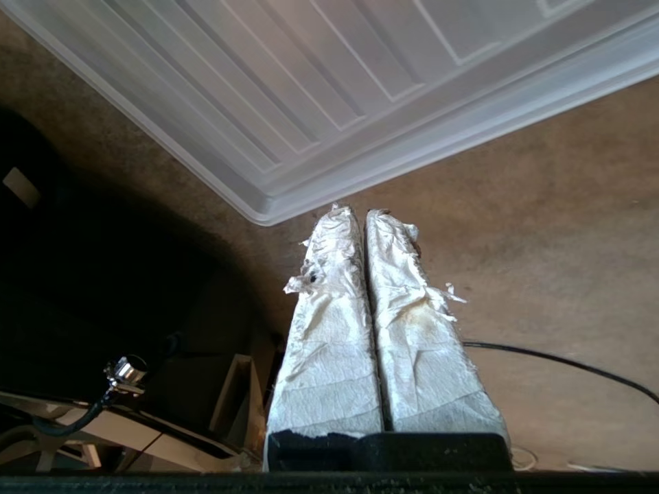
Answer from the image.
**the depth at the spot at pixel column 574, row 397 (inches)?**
24.5 in

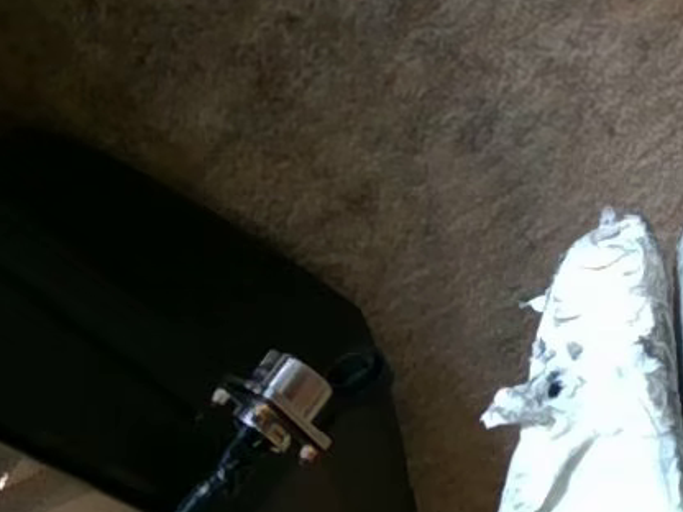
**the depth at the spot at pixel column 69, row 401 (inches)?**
12.1 in

